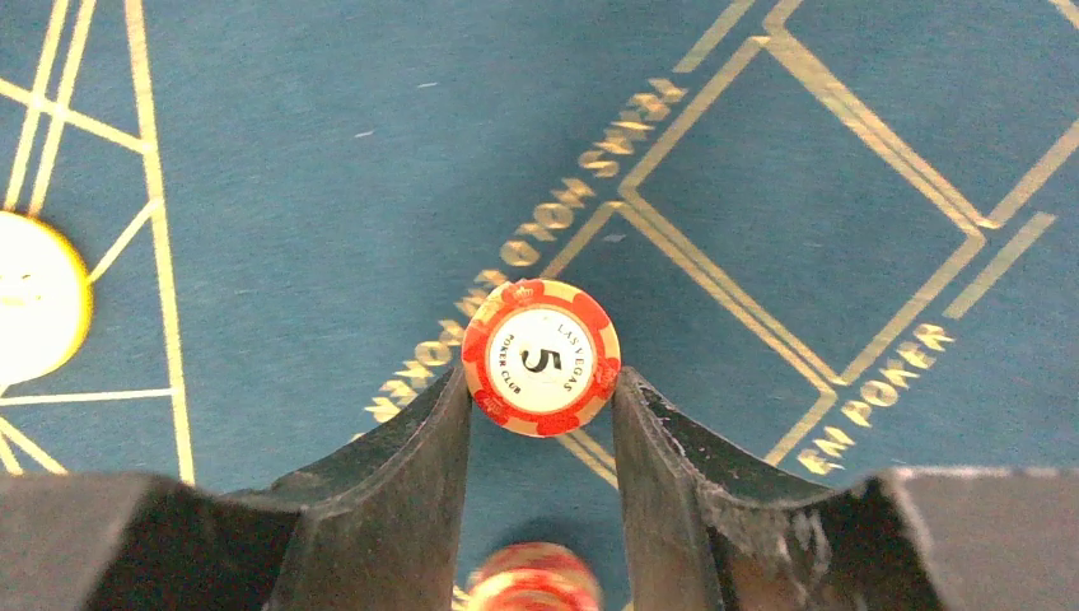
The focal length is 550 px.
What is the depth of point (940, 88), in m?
0.157
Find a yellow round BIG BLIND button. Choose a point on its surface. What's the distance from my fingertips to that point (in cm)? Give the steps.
Where the fingertips would meet: pixel (541, 379), depth ≈ 14.9 cm
Yellow round BIG BLIND button: pixel (46, 298), depth ≈ 15.9 cm
Forward = object depth - fingertip depth = 15.9 - 14.9 = 1.0 cm
Right of the fingertips ≈ -14.5 cm
Down from the fingertips ≈ -2.2 cm
Distance = √(forward² + right² + down²) = √(1.0² + (-14.5)² + (-2.2)²) = 14.7 cm
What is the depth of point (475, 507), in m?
0.168
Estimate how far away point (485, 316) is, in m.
0.134
